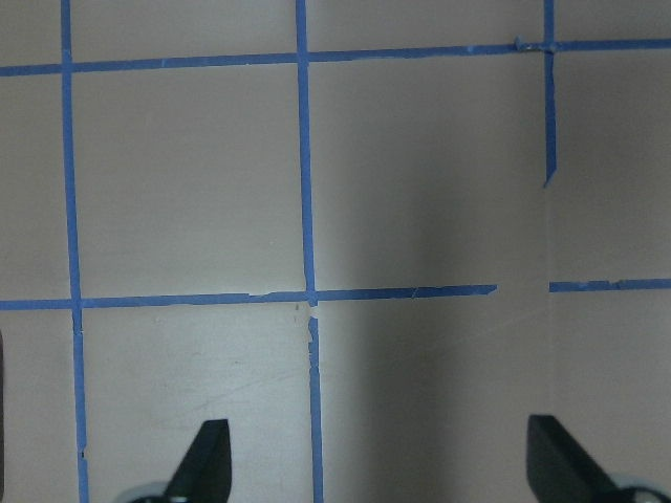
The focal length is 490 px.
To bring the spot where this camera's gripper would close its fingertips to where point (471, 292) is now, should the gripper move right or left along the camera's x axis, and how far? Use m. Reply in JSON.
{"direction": "right", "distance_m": 0.120}

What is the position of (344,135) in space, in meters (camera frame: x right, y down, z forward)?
(0.006, -0.118, 0.486)

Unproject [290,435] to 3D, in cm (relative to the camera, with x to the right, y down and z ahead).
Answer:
(-4.8, 18.4, 49.2)

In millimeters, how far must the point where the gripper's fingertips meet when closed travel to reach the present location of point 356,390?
339

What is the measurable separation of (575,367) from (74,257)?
0.515 m

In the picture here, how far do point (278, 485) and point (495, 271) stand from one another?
0.307 meters

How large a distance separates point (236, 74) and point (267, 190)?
119 millimetres

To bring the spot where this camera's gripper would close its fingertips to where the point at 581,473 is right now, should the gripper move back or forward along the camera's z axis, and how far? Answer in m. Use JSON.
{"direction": "back", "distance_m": 0.047}

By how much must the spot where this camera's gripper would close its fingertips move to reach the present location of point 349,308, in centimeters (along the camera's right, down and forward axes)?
(-0.1, -0.2, 32.8)

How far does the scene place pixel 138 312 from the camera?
1.618 feet

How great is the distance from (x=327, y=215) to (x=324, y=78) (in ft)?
0.449

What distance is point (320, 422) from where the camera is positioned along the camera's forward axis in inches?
19.31

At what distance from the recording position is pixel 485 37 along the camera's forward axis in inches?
18.90

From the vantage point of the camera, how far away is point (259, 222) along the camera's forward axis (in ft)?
1.604

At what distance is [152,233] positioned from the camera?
0.492 meters

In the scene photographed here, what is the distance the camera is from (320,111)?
0.486 m

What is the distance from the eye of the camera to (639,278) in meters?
0.481

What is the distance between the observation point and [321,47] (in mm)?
484

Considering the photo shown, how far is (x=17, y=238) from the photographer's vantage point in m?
0.495

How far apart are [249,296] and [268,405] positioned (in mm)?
112

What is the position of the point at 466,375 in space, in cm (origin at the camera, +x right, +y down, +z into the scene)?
(12.8, 12.2, 48.6)

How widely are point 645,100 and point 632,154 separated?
0.180ft
